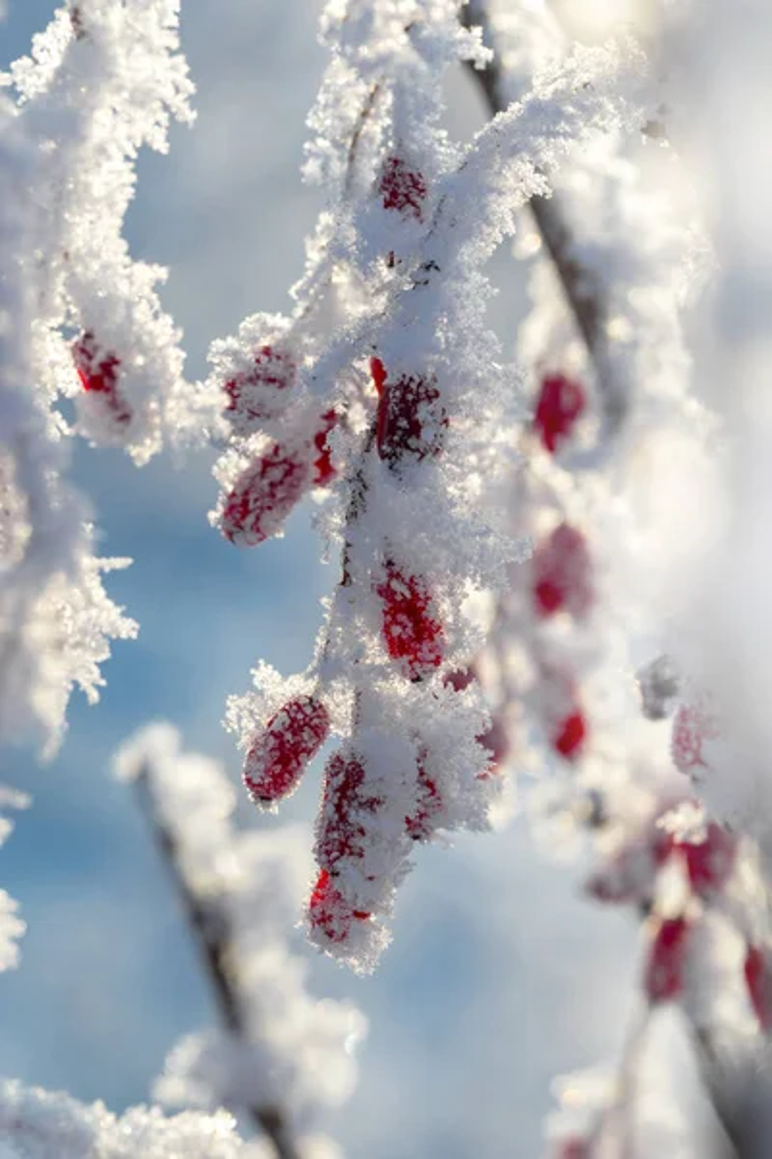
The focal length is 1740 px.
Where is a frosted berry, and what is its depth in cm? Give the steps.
Position in the image: (344, 810)
Endpoints: (332, 872), (350, 752)
Size in pixels = √((350 - 332)² + (872 - 752)²) = 121 px
Real size ≈ 1.0 cm
Depth = focal length · real size / size in pixels = 1740 · 1.0 / 121 = 14.4 cm
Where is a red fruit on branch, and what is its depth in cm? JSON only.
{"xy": [410, 622], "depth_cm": 14.3}
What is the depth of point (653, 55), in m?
0.166
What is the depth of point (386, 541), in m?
0.143
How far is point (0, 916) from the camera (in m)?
0.181
